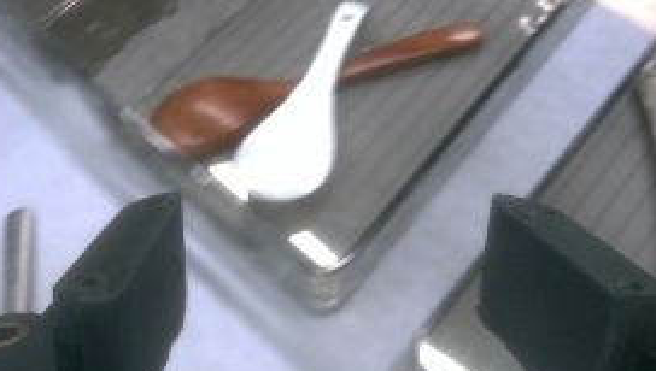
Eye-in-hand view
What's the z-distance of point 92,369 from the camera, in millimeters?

65 mm

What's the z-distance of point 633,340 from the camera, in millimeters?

72 mm

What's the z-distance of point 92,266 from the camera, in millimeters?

72 mm

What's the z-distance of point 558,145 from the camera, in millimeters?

266 mm

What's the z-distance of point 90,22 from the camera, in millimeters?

290 mm

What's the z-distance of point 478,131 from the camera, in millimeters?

259 mm

